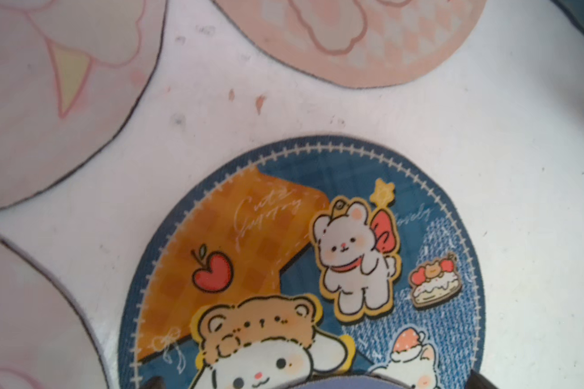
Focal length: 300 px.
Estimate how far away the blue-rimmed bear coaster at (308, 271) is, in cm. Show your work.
Physical size ≈ 17.6 cm
Edge pixels: (120, 331), (477, 263)
Apparent size = √((477 - 120)² + (331 - 263)²) = 363 px
Distance from the camera = focal length · physical size / apparent size = 300 · 17.6 / 363 = 14.5 cm
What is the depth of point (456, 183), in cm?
16.6
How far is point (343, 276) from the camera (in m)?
0.15
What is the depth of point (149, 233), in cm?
12.2
